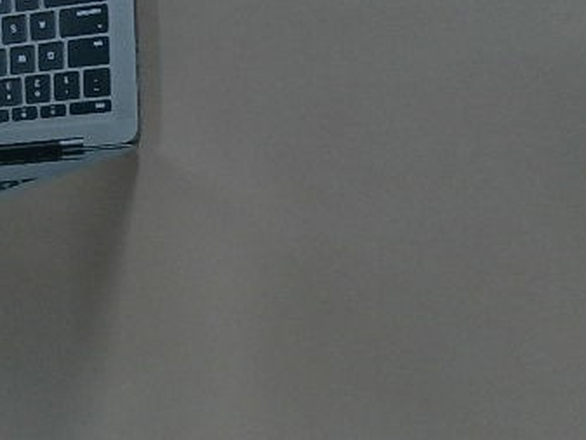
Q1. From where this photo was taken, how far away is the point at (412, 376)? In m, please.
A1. about 0.422 m

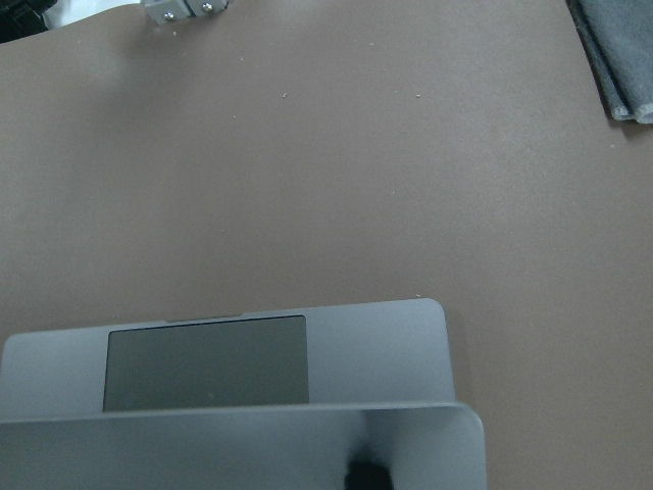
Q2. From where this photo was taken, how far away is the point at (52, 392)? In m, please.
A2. about 0.318 m

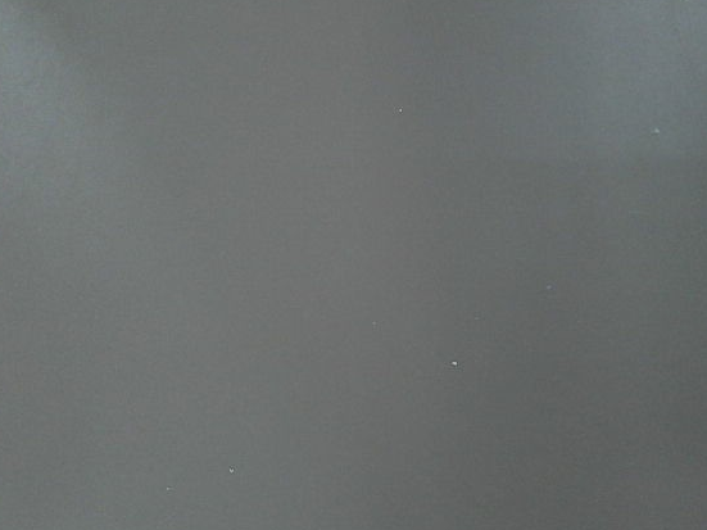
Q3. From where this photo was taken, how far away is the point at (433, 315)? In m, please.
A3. about 0.446 m

